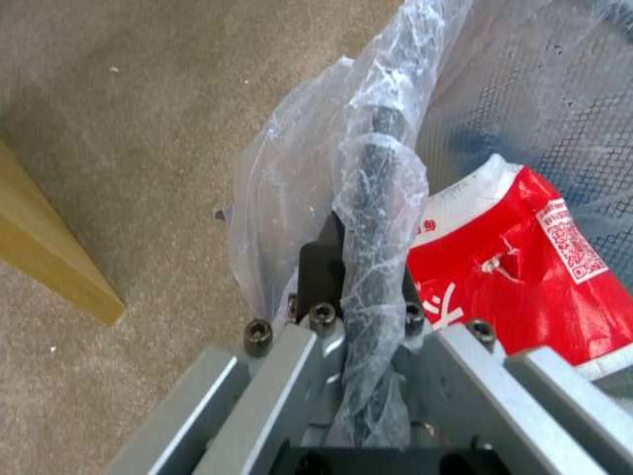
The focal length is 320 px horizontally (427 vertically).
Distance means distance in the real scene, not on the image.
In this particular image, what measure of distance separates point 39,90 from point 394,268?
0.663m

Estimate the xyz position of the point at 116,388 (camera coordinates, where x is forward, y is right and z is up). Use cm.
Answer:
(34.6, -21.7, -12.3)

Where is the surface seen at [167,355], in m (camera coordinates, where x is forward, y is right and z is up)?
(0.354, -0.165, -0.098)

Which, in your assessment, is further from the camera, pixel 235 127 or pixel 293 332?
pixel 235 127

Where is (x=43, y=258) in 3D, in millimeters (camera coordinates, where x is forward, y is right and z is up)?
(286, -246, -14)

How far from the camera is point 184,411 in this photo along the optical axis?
0.068 m

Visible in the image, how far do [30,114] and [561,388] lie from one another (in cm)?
68.6

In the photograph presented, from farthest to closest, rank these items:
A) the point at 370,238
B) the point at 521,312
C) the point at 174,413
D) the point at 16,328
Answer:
1. the point at 16,328
2. the point at 521,312
3. the point at 370,238
4. the point at 174,413

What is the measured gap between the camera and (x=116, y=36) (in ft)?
1.809

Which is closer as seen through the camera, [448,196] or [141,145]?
[448,196]

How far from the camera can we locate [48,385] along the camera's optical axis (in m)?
0.354

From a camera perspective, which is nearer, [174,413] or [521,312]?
[174,413]

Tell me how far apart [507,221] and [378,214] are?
11.7 centimetres

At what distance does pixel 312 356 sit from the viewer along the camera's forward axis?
0.275 feet

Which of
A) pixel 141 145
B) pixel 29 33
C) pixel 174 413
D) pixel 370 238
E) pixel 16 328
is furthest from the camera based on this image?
pixel 29 33

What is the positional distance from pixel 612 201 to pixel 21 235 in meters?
0.420

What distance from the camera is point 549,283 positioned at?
16.3cm

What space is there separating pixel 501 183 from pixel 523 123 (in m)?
0.031

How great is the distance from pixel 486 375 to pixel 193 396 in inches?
2.60

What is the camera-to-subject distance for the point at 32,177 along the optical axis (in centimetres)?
46.1

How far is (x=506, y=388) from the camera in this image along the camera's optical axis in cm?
7.0

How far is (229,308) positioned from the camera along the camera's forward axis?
0.367 m

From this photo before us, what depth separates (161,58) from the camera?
0.524 m
